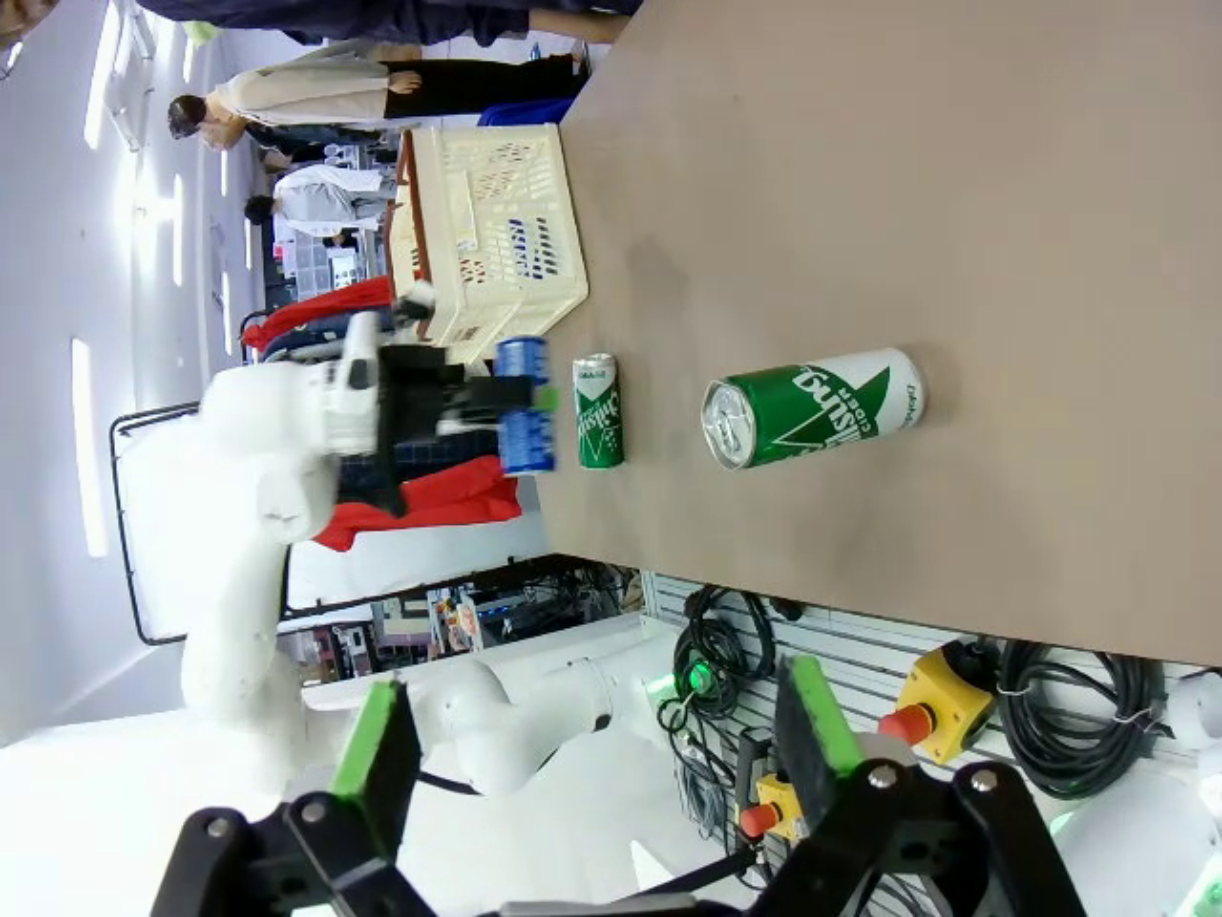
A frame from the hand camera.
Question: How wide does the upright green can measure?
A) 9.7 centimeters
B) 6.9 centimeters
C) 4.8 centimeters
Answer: C)

